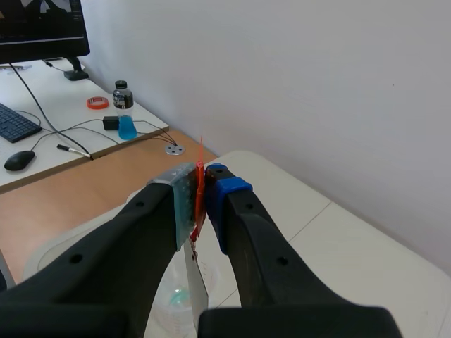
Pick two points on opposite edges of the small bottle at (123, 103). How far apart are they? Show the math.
Real size ≈ 23.3 cm
Edge pixels: (121, 80), (127, 139)
Size in pixels = √((127 - 121)² + (139 - 80)²) = 59 px
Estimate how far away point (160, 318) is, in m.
0.39
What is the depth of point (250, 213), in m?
0.09
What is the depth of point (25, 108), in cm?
118.0
